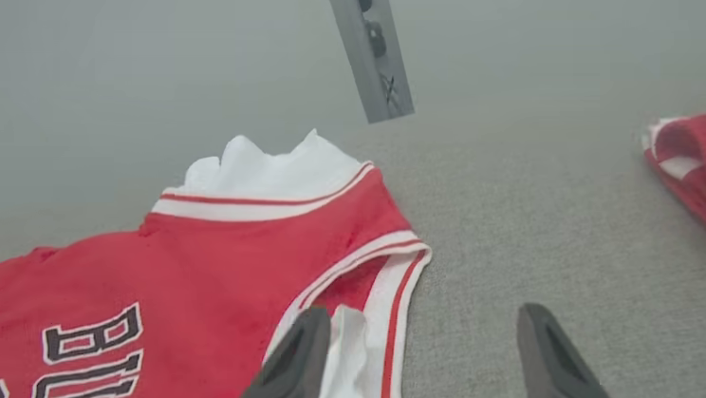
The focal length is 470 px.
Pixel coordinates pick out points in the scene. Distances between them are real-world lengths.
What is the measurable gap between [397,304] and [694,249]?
132 millimetres

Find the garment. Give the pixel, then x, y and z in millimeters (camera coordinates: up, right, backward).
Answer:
(96, 308), at (-60, -139, -264)

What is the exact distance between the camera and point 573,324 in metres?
0.170

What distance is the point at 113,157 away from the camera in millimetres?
775

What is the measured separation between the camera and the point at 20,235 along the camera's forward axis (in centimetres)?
41.0

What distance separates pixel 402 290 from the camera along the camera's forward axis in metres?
0.208

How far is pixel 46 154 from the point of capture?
77.9 centimetres

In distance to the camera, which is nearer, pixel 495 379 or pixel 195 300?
pixel 495 379

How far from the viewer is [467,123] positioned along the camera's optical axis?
35.5cm

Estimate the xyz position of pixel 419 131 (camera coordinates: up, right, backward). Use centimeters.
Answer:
(5.1, 5.0, -36.4)

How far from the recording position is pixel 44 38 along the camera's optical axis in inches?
27.39

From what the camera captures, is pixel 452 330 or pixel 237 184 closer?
pixel 452 330

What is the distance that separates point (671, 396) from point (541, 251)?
3.41 inches

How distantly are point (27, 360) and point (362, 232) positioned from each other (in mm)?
182

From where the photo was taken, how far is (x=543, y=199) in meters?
0.242

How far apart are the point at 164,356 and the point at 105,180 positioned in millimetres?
654

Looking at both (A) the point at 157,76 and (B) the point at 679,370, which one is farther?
(A) the point at 157,76

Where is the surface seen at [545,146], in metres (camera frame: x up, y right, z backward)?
(0.034, 0.120, -0.290)
